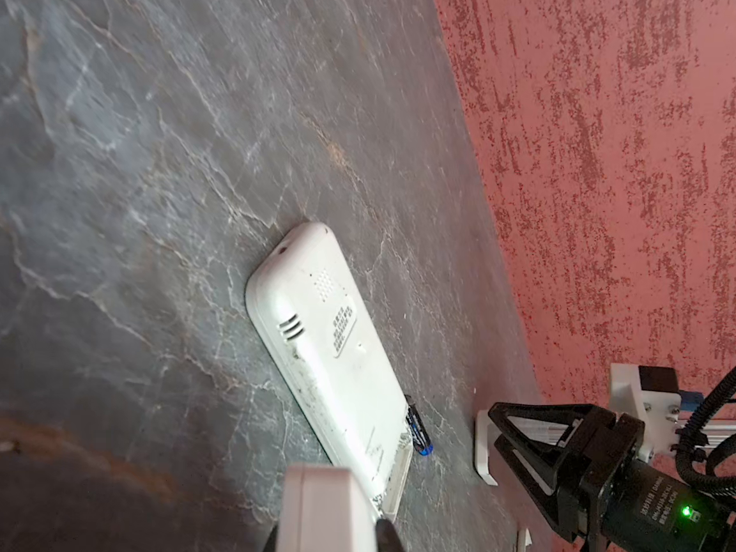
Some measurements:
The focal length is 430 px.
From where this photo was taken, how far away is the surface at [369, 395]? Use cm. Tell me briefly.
The camera sees the surface at [369, 395] at a depth of 18.6 cm.
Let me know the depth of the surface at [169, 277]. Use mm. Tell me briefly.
The surface at [169, 277] appears at a camera distance of 122 mm.
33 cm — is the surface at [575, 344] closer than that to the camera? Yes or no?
no
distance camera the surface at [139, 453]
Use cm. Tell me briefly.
The distance between the lens and the surface at [139, 453] is 10.5 cm.
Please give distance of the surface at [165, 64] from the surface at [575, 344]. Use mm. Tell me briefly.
The estimated distance from the surface at [575, 344] to the surface at [165, 64] is 771 mm.
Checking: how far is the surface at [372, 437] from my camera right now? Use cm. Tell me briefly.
The surface at [372, 437] is at a depth of 18.4 cm.
